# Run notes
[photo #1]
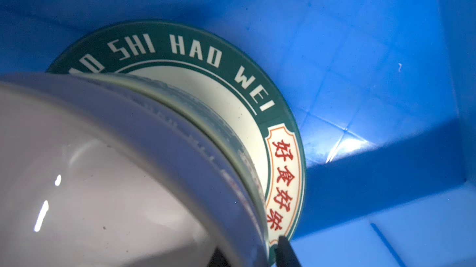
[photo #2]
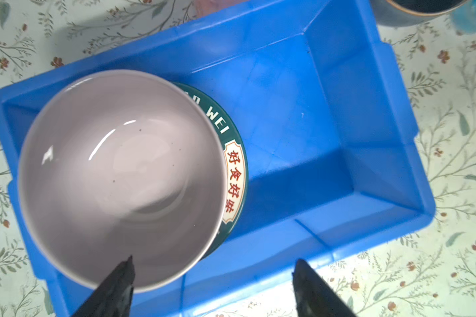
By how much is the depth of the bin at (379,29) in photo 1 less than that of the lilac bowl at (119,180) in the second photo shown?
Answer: 5.1 cm
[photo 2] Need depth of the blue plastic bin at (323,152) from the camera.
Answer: 30.0 cm
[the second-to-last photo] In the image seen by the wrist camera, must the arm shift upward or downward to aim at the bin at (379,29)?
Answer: up
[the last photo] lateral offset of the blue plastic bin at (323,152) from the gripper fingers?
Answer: right 15.3 cm
